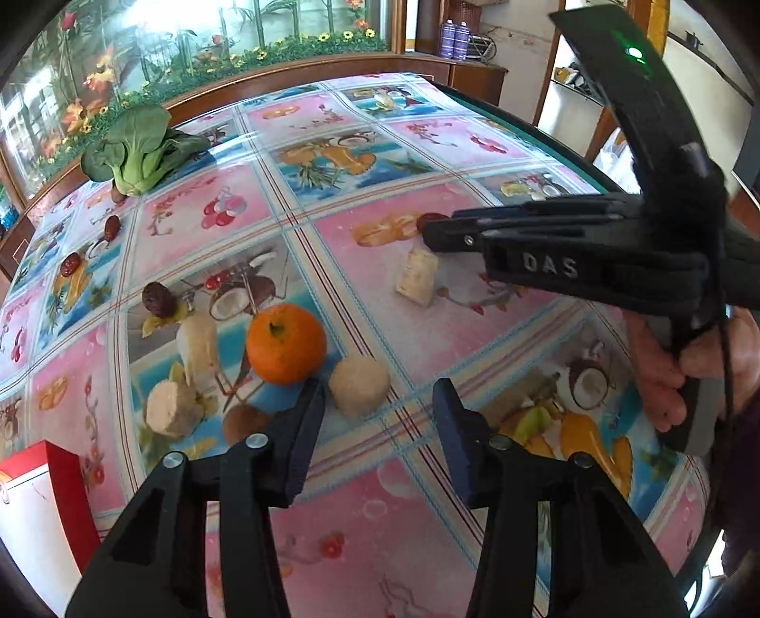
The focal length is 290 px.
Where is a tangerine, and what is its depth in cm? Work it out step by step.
Pixel: (286, 342)
Edge pixels: (273, 305), (298, 382)
Apparent size = √((298 - 273)² + (382 - 305)²) = 81 px
True size ≈ 3.3 cm
Distance = focal length × true size / apparent size = 290 × 3.3 / 81 = 11.8 cm
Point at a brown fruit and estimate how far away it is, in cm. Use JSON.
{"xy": [243, 421], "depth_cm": 9.9}
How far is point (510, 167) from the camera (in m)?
0.250
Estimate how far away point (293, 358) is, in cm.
11.0
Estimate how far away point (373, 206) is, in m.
0.199
